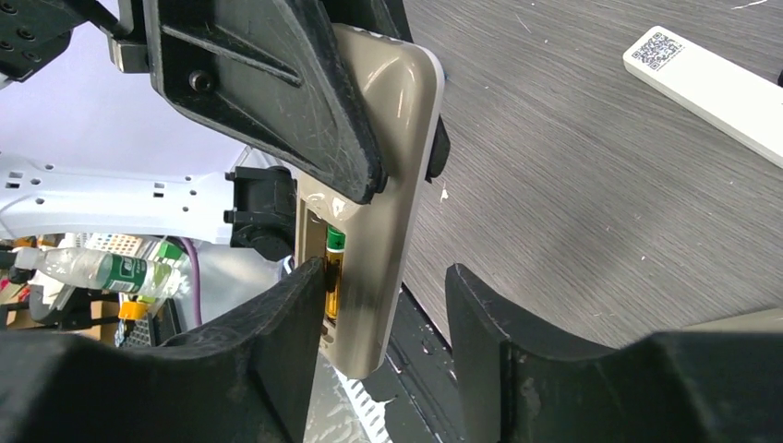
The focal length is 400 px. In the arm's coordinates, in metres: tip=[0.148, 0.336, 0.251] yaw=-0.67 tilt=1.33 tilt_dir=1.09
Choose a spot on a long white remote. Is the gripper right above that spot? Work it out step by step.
Long white remote: pixel (716, 88)
Where the gripper would land: (385, 267)
Gap right in the image ≈ 0.136 m
Gap up in the image ≈ 0.160 m
Image right, in the arm's axes = (cos(yaw), sin(yaw)) = (cos(-0.67), sin(-0.67)) = (0.784, -0.621)
Image up, in the arm's axes = (-sin(yaw), cos(yaw)) = (0.621, 0.784)
Move = gap right · image right + gap up · image up = 0.136 · (0.784, -0.621) + 0.160 · (0.621, 0.784) = (0.206, 0.041) m
New position = tip + move = (0.148, 0.336) + (0.206, 0.041) = (0.354, 0.377) m
Length of the move = √(0.206² + 0.041²) = 0.210 m
Lined up (within 0.02 m)? 0.210 ≥ 0.02, so no
